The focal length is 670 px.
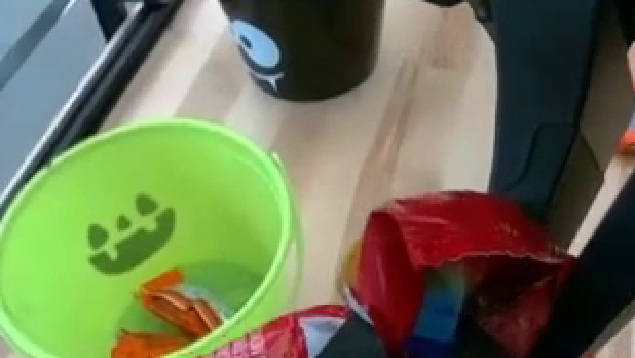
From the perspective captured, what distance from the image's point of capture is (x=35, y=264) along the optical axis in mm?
351

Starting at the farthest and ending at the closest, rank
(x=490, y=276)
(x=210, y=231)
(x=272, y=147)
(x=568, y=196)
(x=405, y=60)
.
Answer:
1. (x=405, y=60)
2. (x=272, y=147)
3. (x=210, y=231)
4. (x=568, y=196)
5. (x=490, y=276)

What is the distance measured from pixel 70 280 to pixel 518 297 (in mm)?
328

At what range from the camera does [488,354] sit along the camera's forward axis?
3.30 inches

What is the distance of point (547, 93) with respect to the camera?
112mm

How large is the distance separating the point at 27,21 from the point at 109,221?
6.287ft

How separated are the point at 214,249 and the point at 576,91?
0.347m

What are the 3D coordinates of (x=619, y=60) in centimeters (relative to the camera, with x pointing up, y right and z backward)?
(2.2, 5.5, -12.1)

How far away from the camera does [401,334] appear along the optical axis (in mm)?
92

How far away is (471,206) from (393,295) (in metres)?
0.020

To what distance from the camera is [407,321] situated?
93 mm

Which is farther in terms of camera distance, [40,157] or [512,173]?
[40,157]

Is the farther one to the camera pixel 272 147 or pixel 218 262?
pixel 272 147

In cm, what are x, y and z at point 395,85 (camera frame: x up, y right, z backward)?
(7.4, 6.3, -53.5)

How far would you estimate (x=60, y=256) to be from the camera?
0.371 m

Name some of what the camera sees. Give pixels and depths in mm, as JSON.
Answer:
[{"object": "green cup", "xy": [140, 264], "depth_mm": 423}, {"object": "red packet", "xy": [424, 321], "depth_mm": 92}]

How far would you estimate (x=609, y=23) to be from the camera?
0.110 m

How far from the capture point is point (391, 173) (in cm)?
47.9
